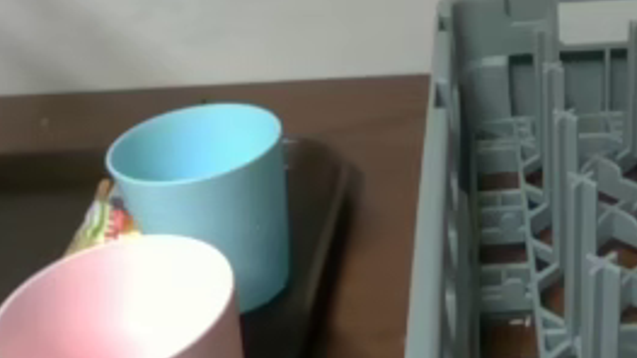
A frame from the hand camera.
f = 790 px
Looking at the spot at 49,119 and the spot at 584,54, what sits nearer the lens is the spot at 584,54.
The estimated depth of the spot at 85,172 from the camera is 54.9 cm.
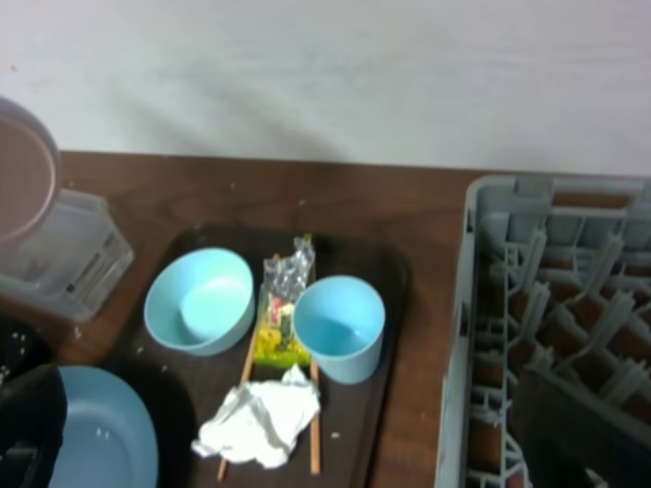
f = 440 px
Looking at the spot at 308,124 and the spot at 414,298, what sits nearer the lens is the spot at 414,298.
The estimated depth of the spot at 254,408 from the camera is 38.9 cm.
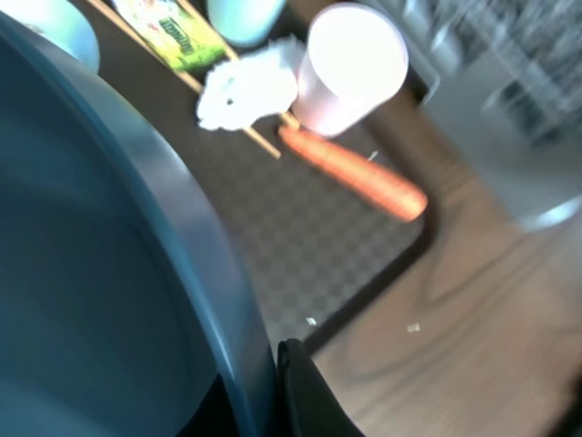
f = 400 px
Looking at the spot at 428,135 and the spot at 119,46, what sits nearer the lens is the spot at 119,46.
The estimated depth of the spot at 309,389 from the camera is 6.7 cm.
